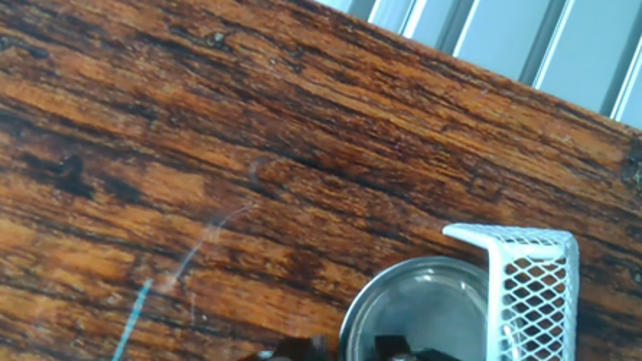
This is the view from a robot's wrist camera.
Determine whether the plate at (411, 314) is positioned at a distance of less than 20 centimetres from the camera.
No.
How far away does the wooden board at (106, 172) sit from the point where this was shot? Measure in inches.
About 10.5 inches.
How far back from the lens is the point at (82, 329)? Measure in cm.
About 26.6 centimetres.
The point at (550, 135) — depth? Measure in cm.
About 28.2 centimetres.
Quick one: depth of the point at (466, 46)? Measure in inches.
About 11.0 inches.
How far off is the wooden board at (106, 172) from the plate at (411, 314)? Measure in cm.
About 13.9 centimetres.
